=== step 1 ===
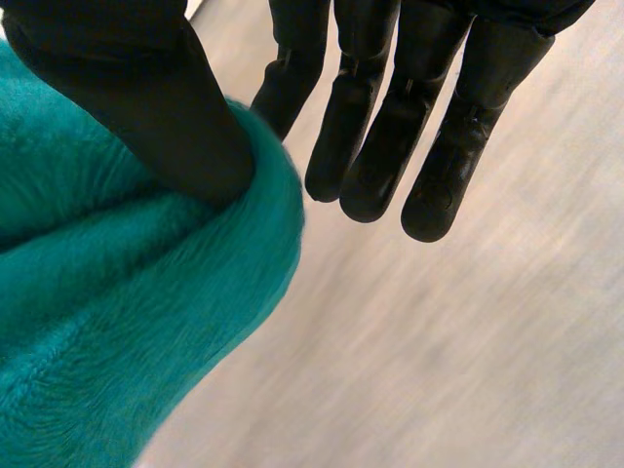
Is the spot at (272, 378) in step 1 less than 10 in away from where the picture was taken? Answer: No
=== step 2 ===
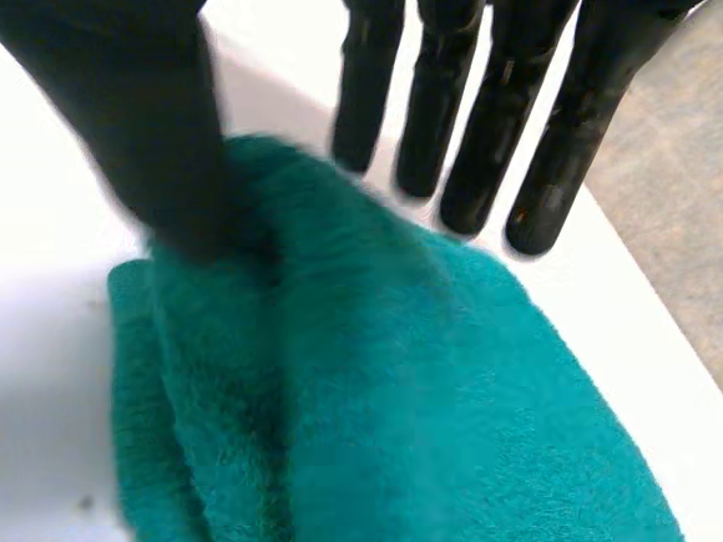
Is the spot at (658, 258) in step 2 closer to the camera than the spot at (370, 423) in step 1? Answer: No
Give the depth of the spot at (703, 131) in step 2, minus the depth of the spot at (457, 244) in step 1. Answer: 3.4 in
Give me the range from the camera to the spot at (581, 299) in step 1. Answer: Roughly 20.2 in
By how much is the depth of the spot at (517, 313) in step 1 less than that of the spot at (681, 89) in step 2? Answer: 6.9 in
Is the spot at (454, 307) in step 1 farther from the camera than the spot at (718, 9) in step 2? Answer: No
